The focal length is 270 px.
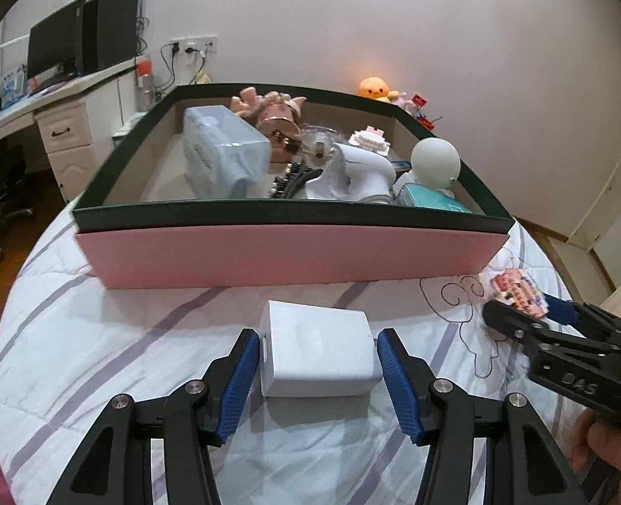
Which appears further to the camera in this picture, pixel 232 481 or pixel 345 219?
pixel 345 219

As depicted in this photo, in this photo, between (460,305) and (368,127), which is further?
(368,127)

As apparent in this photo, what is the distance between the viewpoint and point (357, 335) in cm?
11.1

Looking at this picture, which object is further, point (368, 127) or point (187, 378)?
point (368, 127)

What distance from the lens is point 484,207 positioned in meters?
0.183

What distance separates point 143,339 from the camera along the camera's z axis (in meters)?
0.113

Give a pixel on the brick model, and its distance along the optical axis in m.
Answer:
(515, 291), 0.149 m

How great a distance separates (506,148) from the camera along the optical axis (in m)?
1.328

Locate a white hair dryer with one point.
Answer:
[357, 171]

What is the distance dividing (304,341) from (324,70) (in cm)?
132.0

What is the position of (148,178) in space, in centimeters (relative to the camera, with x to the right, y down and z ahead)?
(-13.5, -6.3, 18.8)

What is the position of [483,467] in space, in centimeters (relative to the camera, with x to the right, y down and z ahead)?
(9.6, 11.8, 8.8)

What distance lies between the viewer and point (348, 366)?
3.93 inches

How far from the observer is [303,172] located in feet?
0.700

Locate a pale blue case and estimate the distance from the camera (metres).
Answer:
[223, 154], 0.135 metres

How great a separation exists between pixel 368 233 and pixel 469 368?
106mm

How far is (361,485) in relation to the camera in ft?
0.277

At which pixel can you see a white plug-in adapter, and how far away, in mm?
(318,354), 101 mm

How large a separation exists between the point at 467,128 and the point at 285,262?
164.7 cm

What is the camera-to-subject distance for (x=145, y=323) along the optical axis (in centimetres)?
12.0

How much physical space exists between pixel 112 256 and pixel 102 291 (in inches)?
1.31
